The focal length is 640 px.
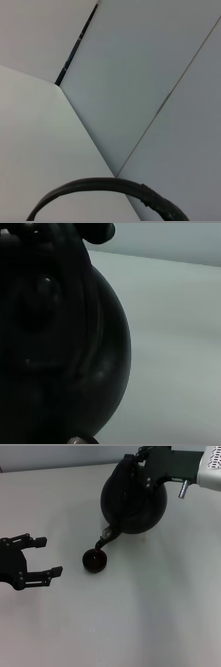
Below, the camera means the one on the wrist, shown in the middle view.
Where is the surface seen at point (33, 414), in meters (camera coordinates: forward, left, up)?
(0.292, 0.035, -0.037)

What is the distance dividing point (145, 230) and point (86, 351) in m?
0.571

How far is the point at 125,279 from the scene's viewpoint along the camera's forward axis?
0.765m

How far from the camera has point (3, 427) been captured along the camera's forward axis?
0.955 ft

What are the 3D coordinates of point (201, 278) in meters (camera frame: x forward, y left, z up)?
(0.781, -0.107, 0.066)

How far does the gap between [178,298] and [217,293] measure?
0.162 feet

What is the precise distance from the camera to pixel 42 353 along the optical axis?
0.290 metres

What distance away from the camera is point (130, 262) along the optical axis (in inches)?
32.44

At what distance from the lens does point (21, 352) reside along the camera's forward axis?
11.38 inches

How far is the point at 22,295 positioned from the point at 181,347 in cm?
33.5

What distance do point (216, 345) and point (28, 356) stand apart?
353 mm

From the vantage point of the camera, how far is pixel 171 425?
0.486 metres

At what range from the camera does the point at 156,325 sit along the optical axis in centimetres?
64.9

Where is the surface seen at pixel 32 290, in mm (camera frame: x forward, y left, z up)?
(290, 35, 20)

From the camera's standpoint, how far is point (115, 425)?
0.481 meters

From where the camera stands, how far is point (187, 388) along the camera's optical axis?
537 mm
